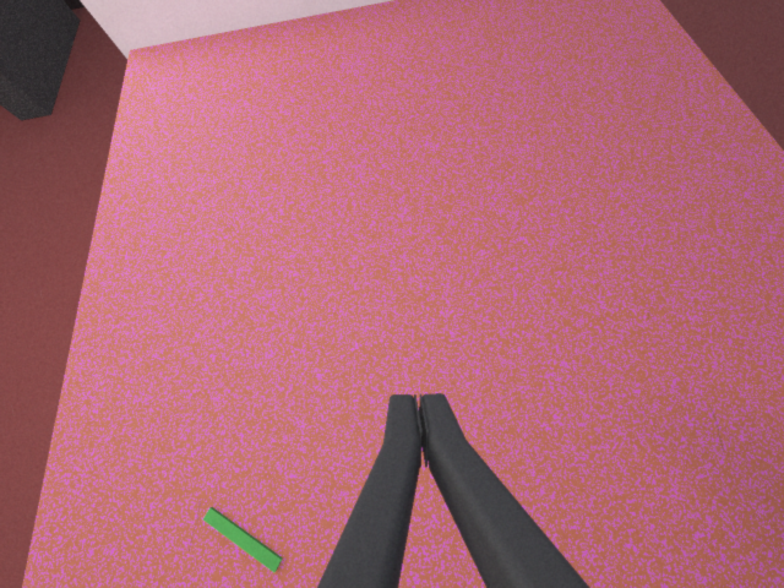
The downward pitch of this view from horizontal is 69°.
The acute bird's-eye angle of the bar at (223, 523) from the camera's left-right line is 27°.
